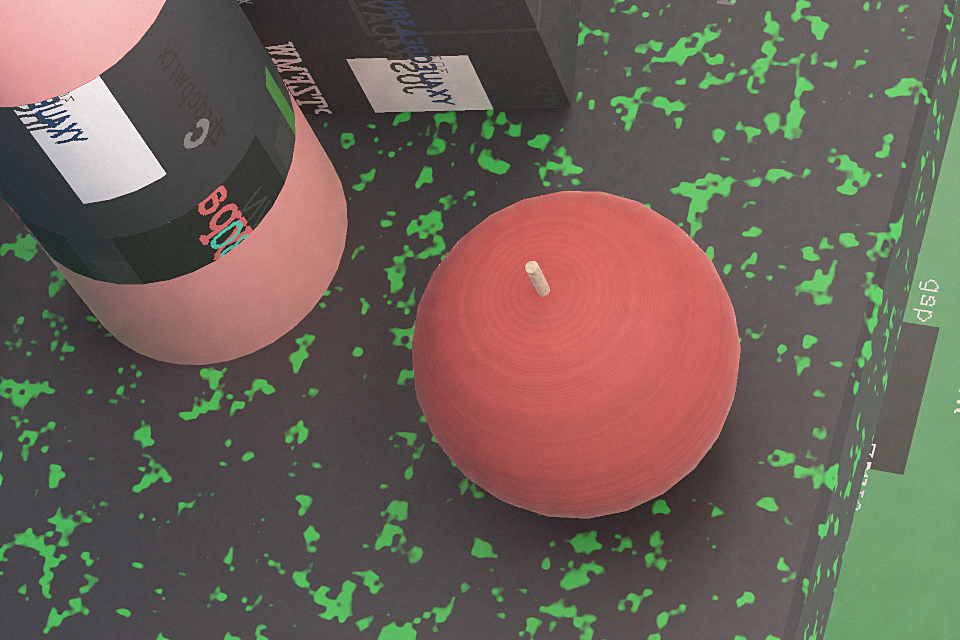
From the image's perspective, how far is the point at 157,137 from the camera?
2.074 feet

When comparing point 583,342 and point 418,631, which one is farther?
point 418,631

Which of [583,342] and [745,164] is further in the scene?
[745,164]

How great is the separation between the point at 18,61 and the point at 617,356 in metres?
0.123

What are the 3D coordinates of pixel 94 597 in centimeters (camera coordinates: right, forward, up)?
(-7.9, 69.4, -5.7)

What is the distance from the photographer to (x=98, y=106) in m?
0.615

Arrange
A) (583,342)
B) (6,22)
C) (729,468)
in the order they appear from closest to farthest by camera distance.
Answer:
(6,22) < (583,342) < (729,468)

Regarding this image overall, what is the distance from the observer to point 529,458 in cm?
63.6

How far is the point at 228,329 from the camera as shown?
69.8cm

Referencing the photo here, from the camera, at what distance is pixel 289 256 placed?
69.2 centimetres

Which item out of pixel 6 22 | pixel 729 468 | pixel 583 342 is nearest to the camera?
pixel 6 22

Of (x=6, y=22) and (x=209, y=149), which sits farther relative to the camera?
(x=209, y=149)

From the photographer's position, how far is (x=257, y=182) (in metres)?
0.667

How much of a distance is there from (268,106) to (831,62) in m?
0.123

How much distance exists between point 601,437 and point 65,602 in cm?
13.0

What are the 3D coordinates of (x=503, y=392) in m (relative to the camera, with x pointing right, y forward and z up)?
(0.004, 0.632, -0.014)

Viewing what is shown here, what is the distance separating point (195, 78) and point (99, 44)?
33 mm

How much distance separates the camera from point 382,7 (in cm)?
68.4

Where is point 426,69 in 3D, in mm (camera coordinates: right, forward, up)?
(-11, 706, 52)

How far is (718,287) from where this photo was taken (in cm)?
64.8

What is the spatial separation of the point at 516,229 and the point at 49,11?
10.6 centimetres

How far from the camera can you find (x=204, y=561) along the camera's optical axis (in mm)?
692
